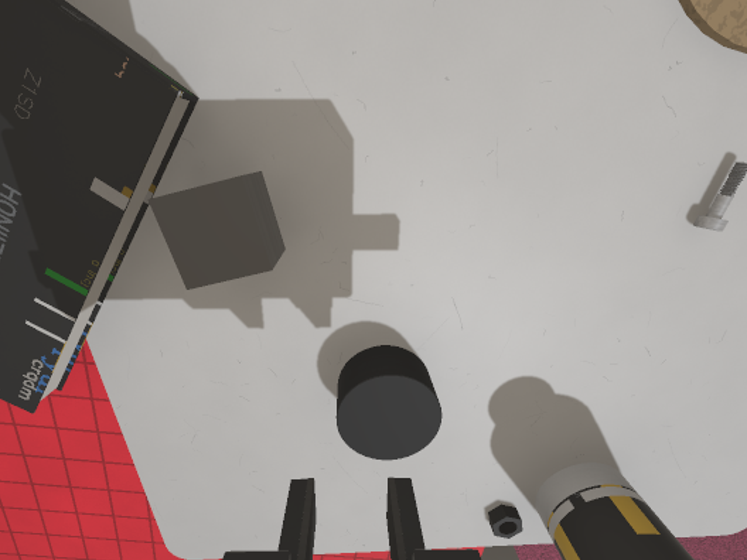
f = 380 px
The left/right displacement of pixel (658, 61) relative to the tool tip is 10.7 cm to the right.
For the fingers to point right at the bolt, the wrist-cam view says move up.
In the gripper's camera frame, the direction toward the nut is down.
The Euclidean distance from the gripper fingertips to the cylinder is 4.7 cm.
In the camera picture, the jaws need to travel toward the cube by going up.
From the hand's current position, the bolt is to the right.
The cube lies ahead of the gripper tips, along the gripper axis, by 3.7 cm.
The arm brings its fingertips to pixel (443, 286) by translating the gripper 4.0 cm to the right, 4.8 cm up and 6.9 cm forward.
